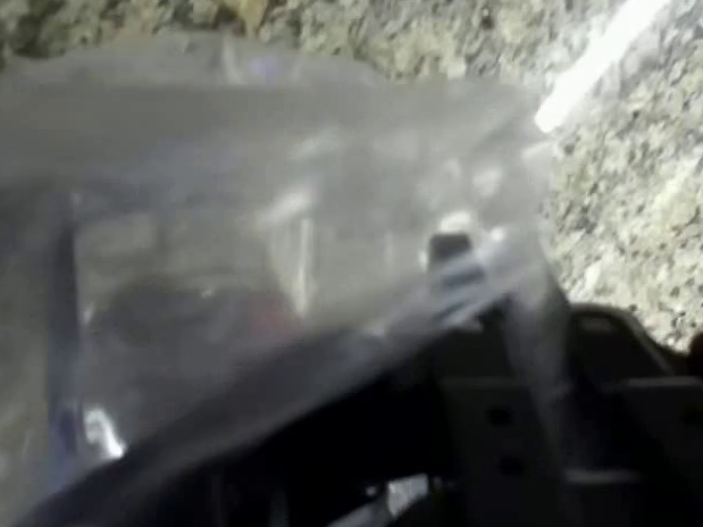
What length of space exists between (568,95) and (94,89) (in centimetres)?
18.4

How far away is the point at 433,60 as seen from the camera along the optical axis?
30.9 cm

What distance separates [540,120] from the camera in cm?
33.6

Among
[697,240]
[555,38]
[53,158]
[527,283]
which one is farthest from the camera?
[697,240]

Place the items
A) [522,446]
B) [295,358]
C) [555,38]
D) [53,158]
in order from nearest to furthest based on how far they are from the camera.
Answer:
[522,446] → [295,358] → [53,158] → [555,38]

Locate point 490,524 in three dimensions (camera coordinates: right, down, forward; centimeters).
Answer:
(1.3, 2.4, 8.0)

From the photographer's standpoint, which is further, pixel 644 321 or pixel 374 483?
pixel 644 321

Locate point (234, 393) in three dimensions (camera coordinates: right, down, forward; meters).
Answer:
(-0.015, 0.017, 0.110)

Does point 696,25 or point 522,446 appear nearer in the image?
point 522,446

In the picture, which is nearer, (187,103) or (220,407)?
(220,407)

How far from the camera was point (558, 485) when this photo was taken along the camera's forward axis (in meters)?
0.087

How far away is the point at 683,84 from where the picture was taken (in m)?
0.351

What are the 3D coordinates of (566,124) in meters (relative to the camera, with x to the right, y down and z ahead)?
(0.088, -0.058, 0.341)

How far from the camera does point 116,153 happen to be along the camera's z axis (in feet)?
0.909

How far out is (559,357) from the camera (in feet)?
0.419

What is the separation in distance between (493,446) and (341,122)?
8.62 inches

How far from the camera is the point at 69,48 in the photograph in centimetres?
26.5

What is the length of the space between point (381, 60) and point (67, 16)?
0.109 meters

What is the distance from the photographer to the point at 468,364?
116 millimetres

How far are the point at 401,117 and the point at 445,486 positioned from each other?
230 mm

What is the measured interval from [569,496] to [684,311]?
357 mm

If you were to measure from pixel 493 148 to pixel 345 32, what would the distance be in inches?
3.16

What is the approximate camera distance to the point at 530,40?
1.043 ft
